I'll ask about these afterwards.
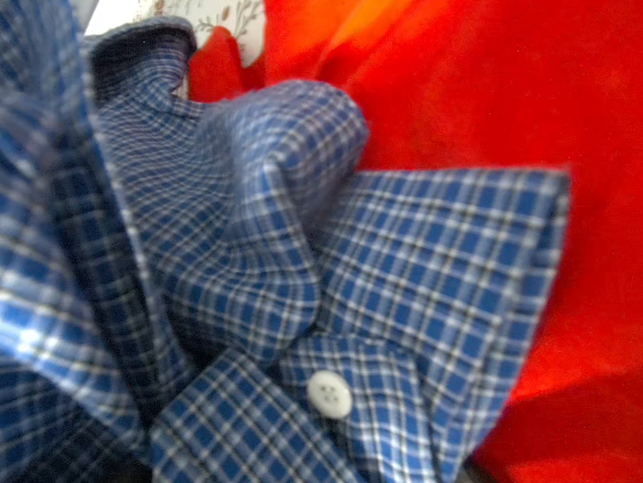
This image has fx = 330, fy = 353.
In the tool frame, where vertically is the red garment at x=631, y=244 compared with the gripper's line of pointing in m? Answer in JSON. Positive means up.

{"up_m": 0.06}

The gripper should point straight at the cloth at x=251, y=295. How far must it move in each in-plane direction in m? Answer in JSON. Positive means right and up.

{"right_m": -0.01, "up_m": 0.04}

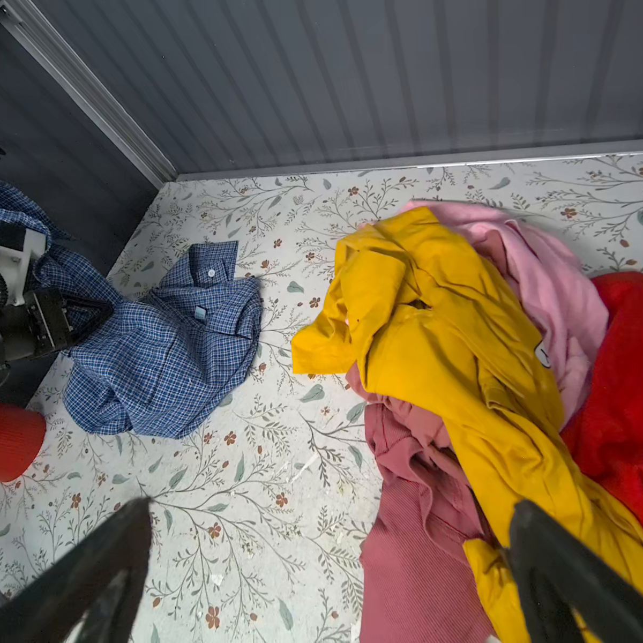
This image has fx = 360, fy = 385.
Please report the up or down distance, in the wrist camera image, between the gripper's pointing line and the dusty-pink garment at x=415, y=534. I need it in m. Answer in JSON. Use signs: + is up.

{"up_m": -0.19}

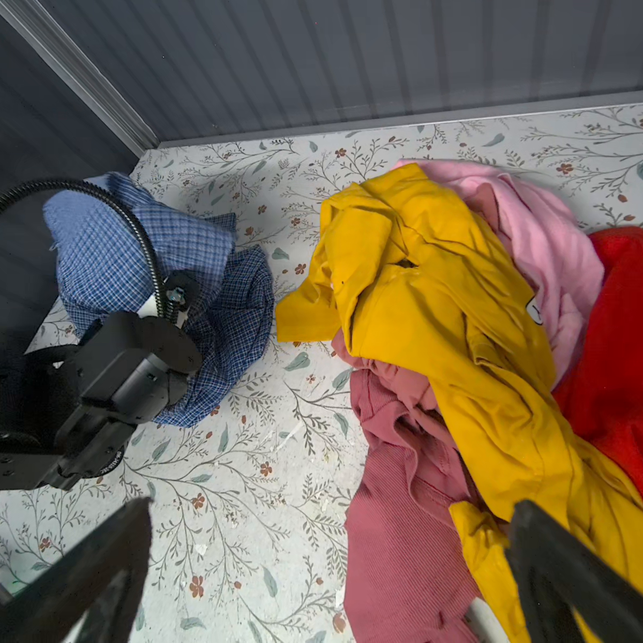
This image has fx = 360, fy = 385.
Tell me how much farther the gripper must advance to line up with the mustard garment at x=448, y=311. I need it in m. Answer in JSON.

{"value_m": 0.19}

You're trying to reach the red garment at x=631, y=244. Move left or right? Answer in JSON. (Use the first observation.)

{"value": "right"}

